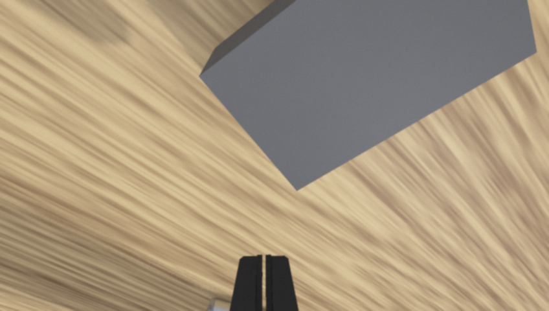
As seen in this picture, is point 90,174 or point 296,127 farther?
point 90,174

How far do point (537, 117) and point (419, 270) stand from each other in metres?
0.138

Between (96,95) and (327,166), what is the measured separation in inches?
4.68

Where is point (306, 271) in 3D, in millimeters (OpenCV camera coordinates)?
(25, 90, 226)

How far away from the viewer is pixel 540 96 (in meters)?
0.160

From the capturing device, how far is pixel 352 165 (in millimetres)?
177

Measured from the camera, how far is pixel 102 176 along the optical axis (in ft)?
0.558

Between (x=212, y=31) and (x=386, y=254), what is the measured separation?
19.7 centimetres

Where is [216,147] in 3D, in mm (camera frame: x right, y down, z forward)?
(-33, -5, 165)

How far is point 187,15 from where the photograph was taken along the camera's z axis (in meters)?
0.129

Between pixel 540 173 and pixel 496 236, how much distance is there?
58 mm

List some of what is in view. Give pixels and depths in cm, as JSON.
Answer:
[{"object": "block", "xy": [357, 71], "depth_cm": 9.9}]

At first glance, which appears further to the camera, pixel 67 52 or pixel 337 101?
pixel 67 52

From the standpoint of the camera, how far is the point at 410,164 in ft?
0.588

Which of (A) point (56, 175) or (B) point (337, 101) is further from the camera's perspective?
(A) point (56, 175)

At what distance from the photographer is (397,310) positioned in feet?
0.863

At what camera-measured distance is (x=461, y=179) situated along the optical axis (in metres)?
0.188

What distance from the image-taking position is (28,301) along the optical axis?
0.738 feet
